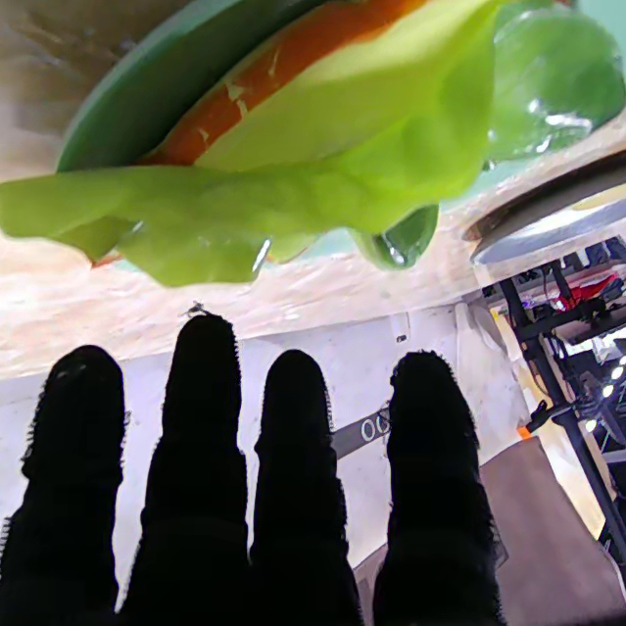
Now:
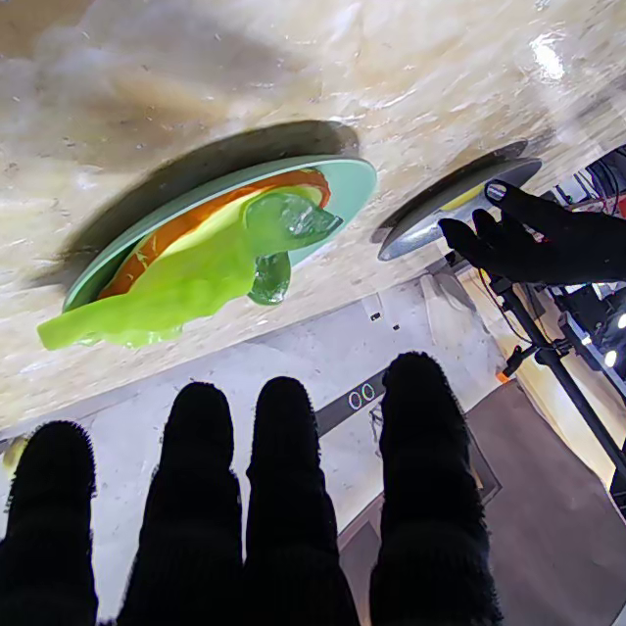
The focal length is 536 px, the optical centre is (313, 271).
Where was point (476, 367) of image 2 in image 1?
[498, 416]
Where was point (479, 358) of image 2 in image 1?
[503, 406]
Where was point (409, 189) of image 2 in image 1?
[563, 161]
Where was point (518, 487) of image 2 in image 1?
[529, 561]
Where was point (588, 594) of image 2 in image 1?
out of view
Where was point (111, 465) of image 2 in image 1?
hidden
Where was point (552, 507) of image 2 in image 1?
[561, 591]
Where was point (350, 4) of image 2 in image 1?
out of view
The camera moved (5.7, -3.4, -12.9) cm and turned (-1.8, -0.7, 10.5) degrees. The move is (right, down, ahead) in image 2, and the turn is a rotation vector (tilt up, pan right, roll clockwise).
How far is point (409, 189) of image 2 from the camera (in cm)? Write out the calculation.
Same point in image 1: (563, 161)
Lens distortion: small
Without the rotation = (563, 161) rotated by (1.8, 0.7, -10.5) degrees = (547, 98)
Disparity in x = 547 - 409 = 138 px
Pixels from centre = 547 - 313 = 234 px
Depth = (focal length * move right - pixels from centre * move ahead) / disparity = (536 * 5.7 - 234 * (-12.9)) / 138 = (3055.2 - (-3018.6)) / 138 = 6073.8 / 138 = 44.0 cm
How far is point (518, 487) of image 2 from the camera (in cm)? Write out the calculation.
Same point in image 1: (529, 561)
Lens distortion: small
Without the rotation = (529, 561) rotated by (1.8, 0.7, -10.5) degrees = (581, 497)
Disparity in x = 581 - 518 = 63 px
Pixels from centre = 581 - 313 = 268 px
Depth = (focal length * move right - pixels from centre * move ahead) / disparity = (536 * 5.7 - 268 * (-12.9)) / 63 = (3055.2 - (-3457.2)) / 63 = 6512.4 / 63 = 103.4 cm
